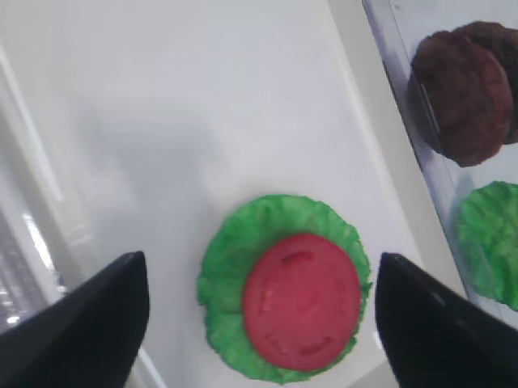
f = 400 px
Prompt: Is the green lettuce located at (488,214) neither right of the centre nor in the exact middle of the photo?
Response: no

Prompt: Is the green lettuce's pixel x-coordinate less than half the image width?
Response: no

